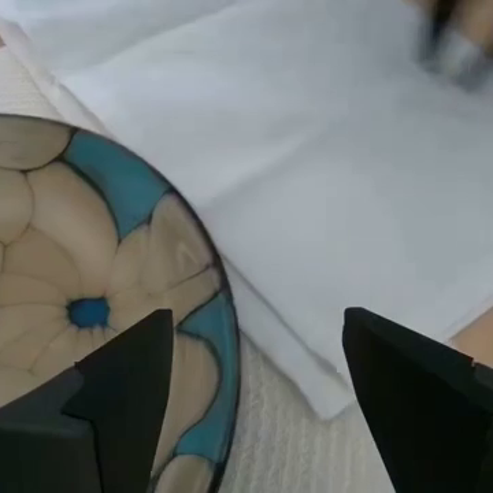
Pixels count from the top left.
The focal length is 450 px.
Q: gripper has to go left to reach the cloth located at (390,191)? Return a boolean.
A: False
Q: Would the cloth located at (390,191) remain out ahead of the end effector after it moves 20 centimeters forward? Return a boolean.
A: False
